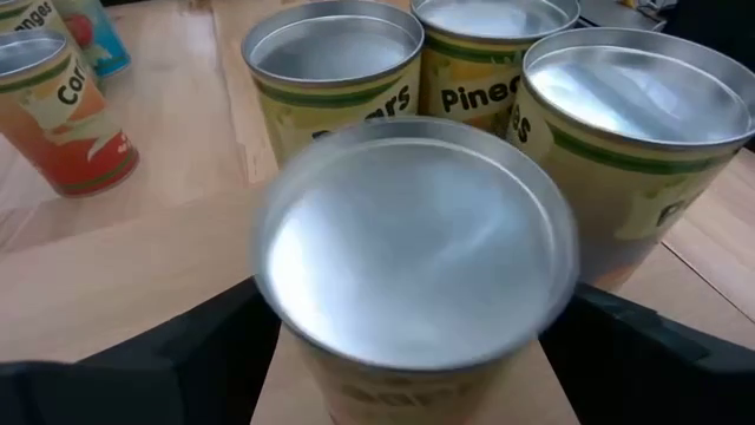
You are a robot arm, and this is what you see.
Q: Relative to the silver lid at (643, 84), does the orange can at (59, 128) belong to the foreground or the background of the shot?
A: the background
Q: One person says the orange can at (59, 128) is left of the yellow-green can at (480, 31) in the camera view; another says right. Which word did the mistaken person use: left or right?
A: right
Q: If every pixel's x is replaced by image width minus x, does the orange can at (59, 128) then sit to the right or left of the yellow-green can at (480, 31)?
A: right
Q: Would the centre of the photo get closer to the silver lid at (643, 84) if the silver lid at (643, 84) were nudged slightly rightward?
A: no
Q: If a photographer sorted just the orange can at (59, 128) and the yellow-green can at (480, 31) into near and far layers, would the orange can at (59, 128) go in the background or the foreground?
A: the background
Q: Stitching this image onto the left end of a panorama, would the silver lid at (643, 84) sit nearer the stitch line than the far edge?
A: yes
